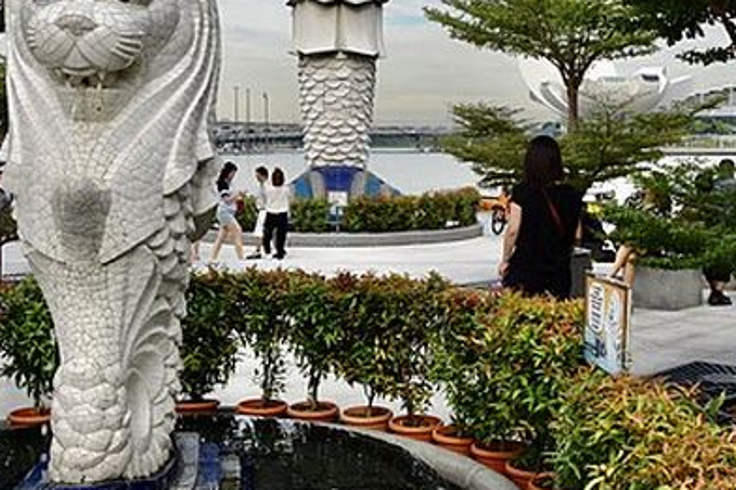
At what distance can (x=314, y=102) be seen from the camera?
18998mm

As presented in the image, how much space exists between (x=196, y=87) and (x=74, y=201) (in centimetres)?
70

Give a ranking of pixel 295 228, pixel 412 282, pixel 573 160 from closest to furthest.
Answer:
pixel 412 282
pixel 573 160
pixel 295 228

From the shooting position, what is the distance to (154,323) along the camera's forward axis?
179 inches

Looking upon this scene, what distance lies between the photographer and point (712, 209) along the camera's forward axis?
22.1ft

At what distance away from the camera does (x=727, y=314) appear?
10.2 meters

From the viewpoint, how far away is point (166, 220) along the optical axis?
435 cm

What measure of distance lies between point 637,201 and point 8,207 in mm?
6838

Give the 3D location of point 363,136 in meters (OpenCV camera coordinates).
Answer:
(-0.08, -2.05, 19.23)

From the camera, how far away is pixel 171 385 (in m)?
4.63

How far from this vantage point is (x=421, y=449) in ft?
17.9

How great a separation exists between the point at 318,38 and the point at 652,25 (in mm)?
12394

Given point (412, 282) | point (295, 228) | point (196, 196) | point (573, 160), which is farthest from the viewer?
point (295, 228)

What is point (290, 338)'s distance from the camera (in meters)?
6.10

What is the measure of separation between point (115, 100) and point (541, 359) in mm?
2251

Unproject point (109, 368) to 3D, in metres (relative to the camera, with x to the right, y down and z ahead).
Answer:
(-1.04, 0.50, 4.29)

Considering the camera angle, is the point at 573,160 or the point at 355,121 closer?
the point at 573,160

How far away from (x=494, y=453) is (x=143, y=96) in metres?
2.46

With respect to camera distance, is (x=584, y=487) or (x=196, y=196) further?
(x=196, y=196)

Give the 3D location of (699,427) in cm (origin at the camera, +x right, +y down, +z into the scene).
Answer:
(111, 61, 342)

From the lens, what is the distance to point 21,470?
211 inches

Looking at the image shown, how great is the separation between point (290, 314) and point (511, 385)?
1.60m

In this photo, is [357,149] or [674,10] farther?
[357,149]
